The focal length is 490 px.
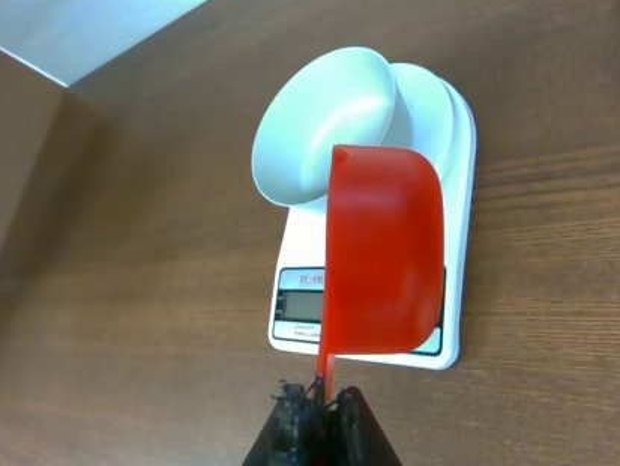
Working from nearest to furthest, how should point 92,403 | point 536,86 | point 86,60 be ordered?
point 536,86 < point 92,403 < point 86,60

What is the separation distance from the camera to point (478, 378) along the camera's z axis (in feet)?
0.927

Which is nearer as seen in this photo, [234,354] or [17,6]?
[234,354]

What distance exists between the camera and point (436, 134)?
32.0 centimetres

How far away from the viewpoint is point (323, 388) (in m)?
0.090

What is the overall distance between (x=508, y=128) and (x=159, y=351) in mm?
378

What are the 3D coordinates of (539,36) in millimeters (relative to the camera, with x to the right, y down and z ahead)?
(165, -141, 341)

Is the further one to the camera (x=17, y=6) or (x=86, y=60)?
(x=86, y=60)

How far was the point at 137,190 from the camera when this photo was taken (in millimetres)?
650

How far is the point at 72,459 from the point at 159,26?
25.58 inches

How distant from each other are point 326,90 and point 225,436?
282mm

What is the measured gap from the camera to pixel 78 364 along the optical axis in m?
0.580

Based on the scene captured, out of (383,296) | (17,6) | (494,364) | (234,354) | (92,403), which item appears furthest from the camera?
(17,6)

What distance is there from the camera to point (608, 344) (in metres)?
0.246

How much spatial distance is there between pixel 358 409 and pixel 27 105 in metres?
1.088

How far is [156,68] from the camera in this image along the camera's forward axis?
0.763m

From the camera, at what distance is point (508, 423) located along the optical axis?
0.263 metres

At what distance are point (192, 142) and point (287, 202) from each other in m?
0.317

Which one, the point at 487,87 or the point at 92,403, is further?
the point at 92,403

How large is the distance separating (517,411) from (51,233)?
738 mm

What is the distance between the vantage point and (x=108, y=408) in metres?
0.508

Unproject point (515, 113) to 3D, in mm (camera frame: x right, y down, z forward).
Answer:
(143, -83, 330)

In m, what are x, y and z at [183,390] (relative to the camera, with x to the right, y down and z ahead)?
(-0.113, 0.142, 0.446)
